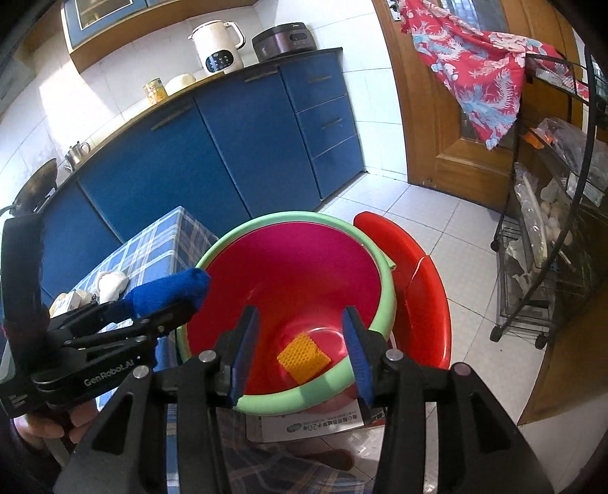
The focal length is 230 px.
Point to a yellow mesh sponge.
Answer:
(301, 357)

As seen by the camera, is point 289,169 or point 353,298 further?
point 289,169

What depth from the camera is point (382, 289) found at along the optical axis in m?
0.194

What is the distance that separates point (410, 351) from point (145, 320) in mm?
279

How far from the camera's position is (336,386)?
14.3 centimetres

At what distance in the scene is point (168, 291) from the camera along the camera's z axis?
0.155m

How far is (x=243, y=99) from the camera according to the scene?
0.709 meters

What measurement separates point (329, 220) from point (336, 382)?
194 mm

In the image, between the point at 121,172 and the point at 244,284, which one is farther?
the point at 121,172

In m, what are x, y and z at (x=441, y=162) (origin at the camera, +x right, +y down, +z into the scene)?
(0.662, -0.422, 0.910)

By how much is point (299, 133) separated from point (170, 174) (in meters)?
0.571

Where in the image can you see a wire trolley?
[531,265]

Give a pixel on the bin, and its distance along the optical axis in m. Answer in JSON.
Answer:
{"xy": [387, 288], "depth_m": 0.191}

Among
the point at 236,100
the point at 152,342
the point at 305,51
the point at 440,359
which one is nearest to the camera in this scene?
the point at 152,342

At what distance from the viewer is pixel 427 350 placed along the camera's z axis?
20.9 centimetres

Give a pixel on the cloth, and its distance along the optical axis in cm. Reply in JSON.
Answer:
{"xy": [171, 291], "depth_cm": 15.6}

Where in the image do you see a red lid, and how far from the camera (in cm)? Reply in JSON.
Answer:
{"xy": [421, 288], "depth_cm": 24.3}

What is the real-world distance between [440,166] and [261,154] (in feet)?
2.718

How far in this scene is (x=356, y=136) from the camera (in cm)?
117.8

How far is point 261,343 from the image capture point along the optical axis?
1.305ft

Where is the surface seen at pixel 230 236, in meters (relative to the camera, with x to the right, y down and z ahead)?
(-0.099, -0.021, 0.311)

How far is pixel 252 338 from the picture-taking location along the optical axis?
3.91 inches
